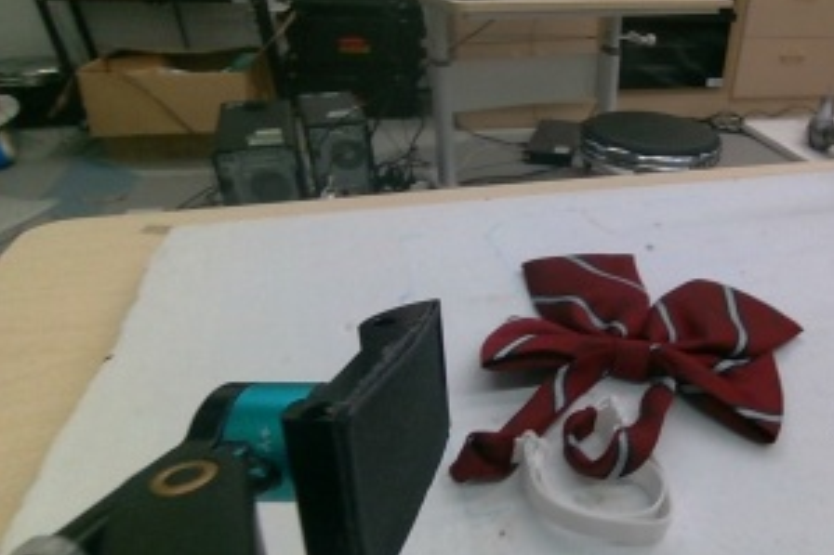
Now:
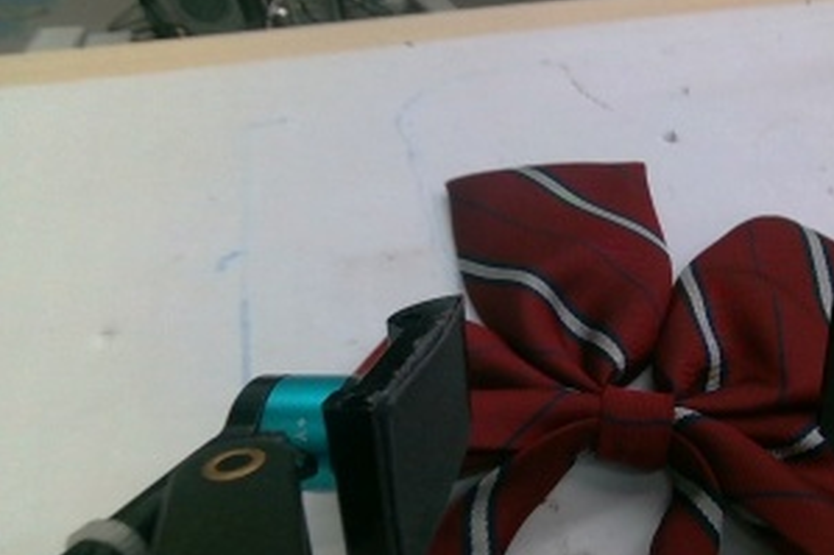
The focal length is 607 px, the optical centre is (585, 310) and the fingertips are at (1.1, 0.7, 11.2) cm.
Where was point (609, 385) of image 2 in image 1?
[618, 337]
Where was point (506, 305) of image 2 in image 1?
[561, 311]
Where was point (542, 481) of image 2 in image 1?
[589, 372]
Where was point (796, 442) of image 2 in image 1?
[715, 365]
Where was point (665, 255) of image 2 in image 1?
[645, 293]
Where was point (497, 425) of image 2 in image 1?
[563, 347]
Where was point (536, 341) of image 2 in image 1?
[579, 323]
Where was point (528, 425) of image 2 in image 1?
[580, 347]
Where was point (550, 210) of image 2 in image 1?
[583, 274]
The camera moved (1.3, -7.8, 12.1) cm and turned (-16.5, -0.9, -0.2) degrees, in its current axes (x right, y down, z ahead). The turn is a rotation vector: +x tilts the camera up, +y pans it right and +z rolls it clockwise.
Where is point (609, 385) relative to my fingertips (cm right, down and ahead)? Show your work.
In image 1: (618, 337)
Lens distortion: small
With the camera's turn undone = (618, 337) rotated by (16.5, 0.9, 0.2) degrees = (629, 159)
Parallax in y = 159 - 385 = -226 px
Pixels from centre = 159 - 310 = -151 px
Depth = (focal length * move down - pixels from centre * move ahead) / parallax = (607 * (-7.8) - (-151) * 12.1) / (-226) = (-4734.6 - (-1827.1)) / (-226) = -2907.5 / (-226) = 12.9 cm
Right of the camera = (x - centre x) * depth / focal length = (609 - 585) * 12.9 / 607 = 0.5 cm
Down from the camera = (y - centre y) * depth / focal length = (385 - 310) * 12.9 / 607 = 1.6 cm
Offset = (right, down, depth) - fingertips = (0.5, 1.6, 12.9) - (1.1, 0.7, 11.2) = (-0.6, 0.9, 1.7) cm
Between the fingers? maybe
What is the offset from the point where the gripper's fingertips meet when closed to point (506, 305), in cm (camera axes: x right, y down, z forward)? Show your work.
In image 1: (561, 311)
Lens distortion: small
With the camera's turn undone = (561, 311) rotated by (16.5, 0.9, 0.2) degrees = (570, 131)
Parallax in y = 131 - 305 = -174 px
Pixels from centre = 131 - 310 = -179 px
Depth = (focal length * move down - pixels from centre * move ahead) / parallax = (607 * (-7.8) - (-179) * 12.1) / (-174) = (-4734.6 - (-2165.9)) / (-174) = -2568.7 / (-174) = 14.8 cm
Right of the camera = (x - centre x) * depth / focal length = (506 - 585) * 14.8 / 607 = -1.9 cm
Down from the camera = (y - centre y) * depth / focal length = (305 - 310) * 14.8 / 607 = -0.1 cm
Offset = (right, down, depth) - fingertips = (-1.9, -0.1, 14.8) - (1.1, 0.7, 11.2) = (-3.0, -0.8, 3.6) cm
Between the fingers? no
